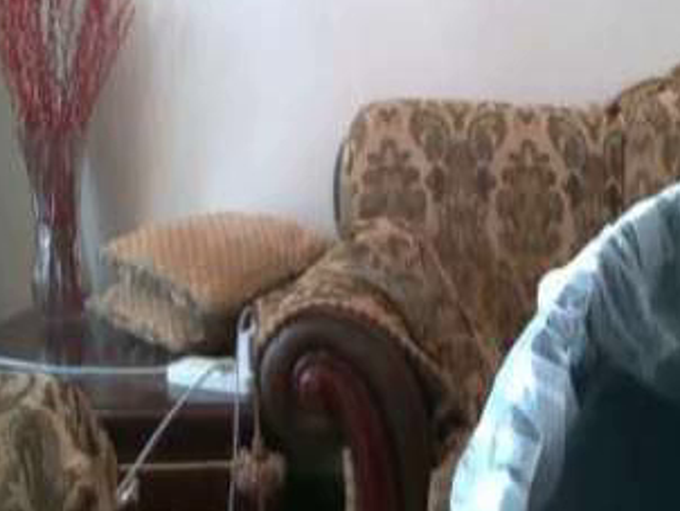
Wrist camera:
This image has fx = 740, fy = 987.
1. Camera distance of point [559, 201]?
1.90 meters
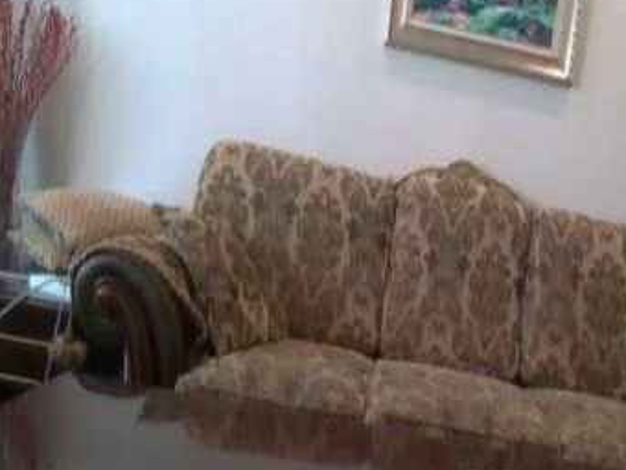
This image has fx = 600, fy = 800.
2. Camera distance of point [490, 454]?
1.21 meters
